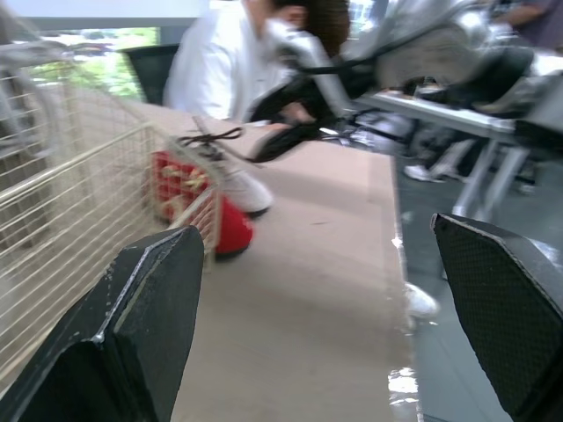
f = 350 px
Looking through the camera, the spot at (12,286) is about 277 mm away.
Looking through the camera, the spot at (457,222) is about 89 mm away.
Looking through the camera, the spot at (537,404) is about 63 mm away.
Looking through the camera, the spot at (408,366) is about 279 mm away.
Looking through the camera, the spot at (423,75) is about 315 mm away.
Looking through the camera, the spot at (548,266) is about 65 mm away.
